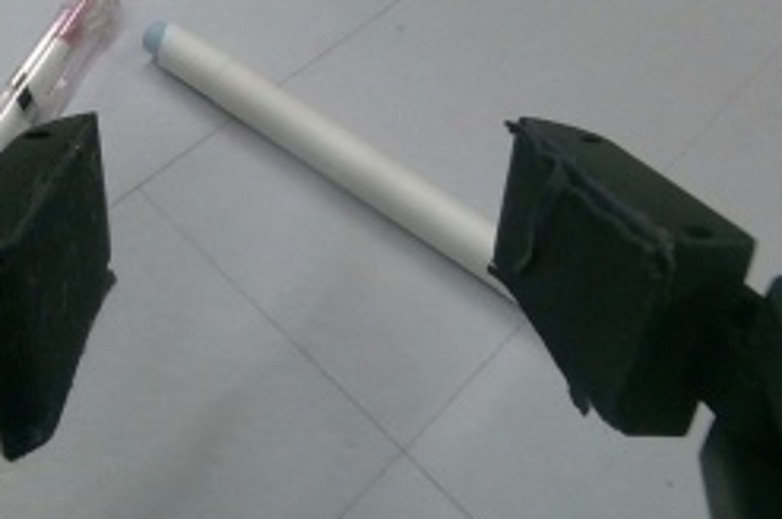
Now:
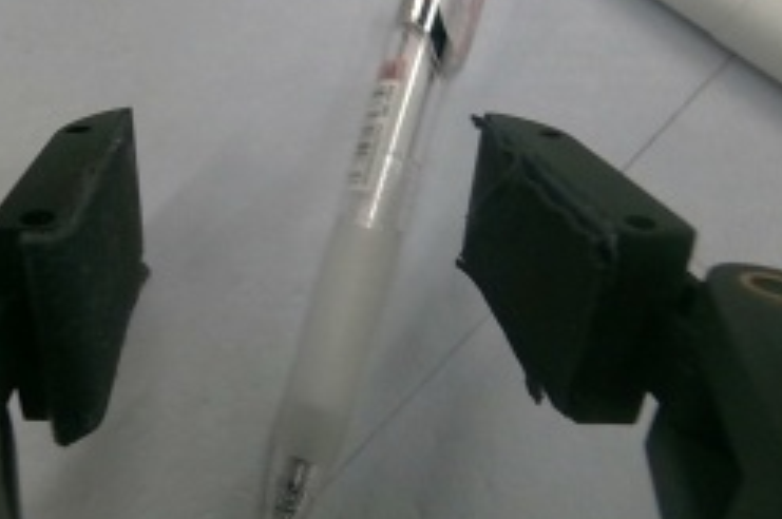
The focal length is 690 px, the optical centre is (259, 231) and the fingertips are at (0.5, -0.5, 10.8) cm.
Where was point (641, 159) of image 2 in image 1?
[160, 174]
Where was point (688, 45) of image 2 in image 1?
[205, 111]
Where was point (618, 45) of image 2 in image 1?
[161, 110]
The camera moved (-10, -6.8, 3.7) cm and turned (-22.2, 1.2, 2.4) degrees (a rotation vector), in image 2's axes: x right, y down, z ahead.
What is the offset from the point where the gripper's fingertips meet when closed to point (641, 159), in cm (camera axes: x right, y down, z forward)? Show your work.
Same point in image 1: (160, 174)
Lens distortion: small
Without the rotation = (160, 174) rotated by (22.2, -1.2, -2.4) degrees = (124, -115)
Disparity in x = 124 - 641 = -517 px
Pixels from centre = 124 - 259 = -135 px
Depth = (focal length × move right - pixels from centre × move ahead) / disparity = (690 × (-10) - (-135) × 3.7) / (-517) = (-6900 - (-499.5)) / (-517) = -6400.5 / (-517) = 12.4 cm
Right of the camera = (x - centre x) × depth / focal length = (641 - 259) × 12.4 / 690 = 6.9 cm
Down from the camera = (y - centre y) × depth / focal length = (159 - 231) × 12.4 / 690 = -1.3 cm
From the fingertips = (right, down, depth) - fingertips = (6.9, -1.3, 12.4) - (0.5, -0.5, 10.8) = (6.4, -0.8, 1.6) cm
Between the fingers? no
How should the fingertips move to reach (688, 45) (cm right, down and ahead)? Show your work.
Same point in image 1: (205, 111)
Lens distortion: small
Without the rotation = (205, 111) rotated by (22.2, -1.2, -2.4) degrees = (168, -198)
Disparity in x = 168 - 688 = -520 px
Pixels from centre = 168 - 259 = -91 px
Depth = (focal length × move right - pixels from centre × move ahead) / disparity = (690 × (-10) - (-91) × 3.7) / (-520) = (-6900 - (-336.7)) / (-520) = -6563.3 / (-520) = 12.6 cm
Right of the camera = (x - centre x) × depth / focal length = (688 - 259) × 12.6 / 690 = 7.8 cm
Down from the camera = (y - centre y) × depth / focal length = (45 - 231) × 12.6 / 690 = -3.4 cm
From the fingertips = (right, down, depth) - fingertips = (7.8, -3.4, 12.6) - (0.5, -0.5, 10.8) = (7.3, -2.9, 1.8) cm
Between the fingers? no
